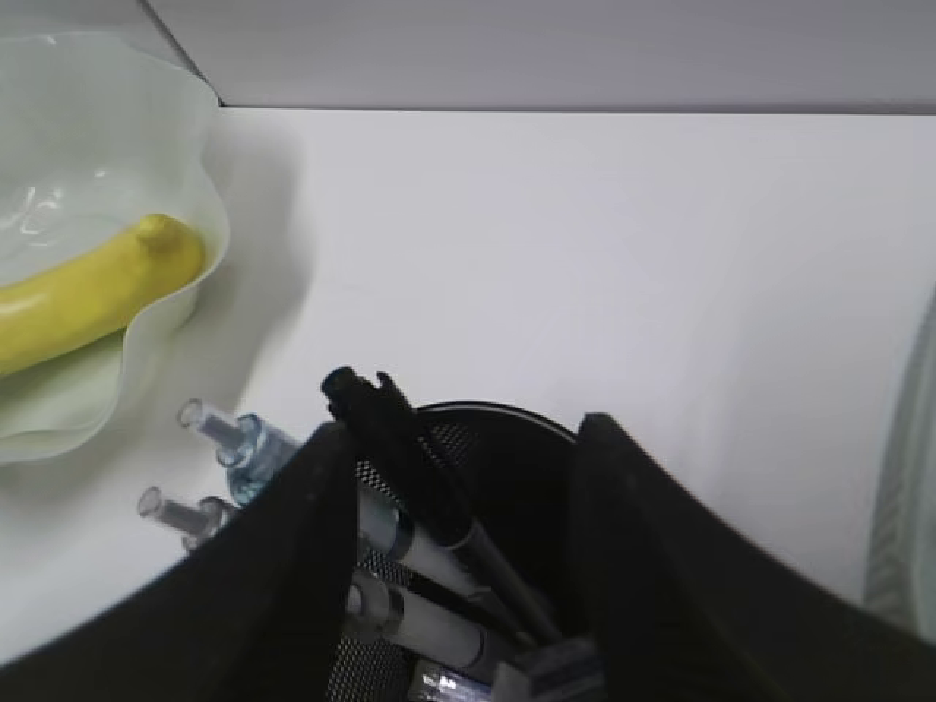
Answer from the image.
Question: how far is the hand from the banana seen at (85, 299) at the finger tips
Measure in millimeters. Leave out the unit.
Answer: 220

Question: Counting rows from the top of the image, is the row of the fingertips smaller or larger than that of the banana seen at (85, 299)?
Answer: larger

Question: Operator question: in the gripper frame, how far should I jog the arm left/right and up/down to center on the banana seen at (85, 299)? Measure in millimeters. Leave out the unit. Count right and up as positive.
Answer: [-144, -34]

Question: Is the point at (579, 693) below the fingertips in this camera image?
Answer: yes

